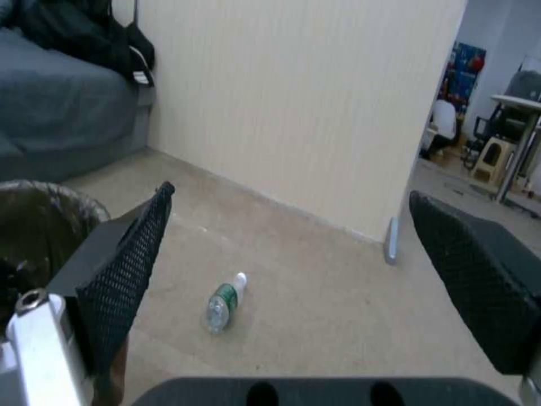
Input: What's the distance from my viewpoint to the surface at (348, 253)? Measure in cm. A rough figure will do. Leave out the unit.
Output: 107
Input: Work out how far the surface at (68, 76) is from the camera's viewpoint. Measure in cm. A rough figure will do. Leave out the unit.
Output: 84
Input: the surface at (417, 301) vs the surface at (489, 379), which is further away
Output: surface at (417, 301)
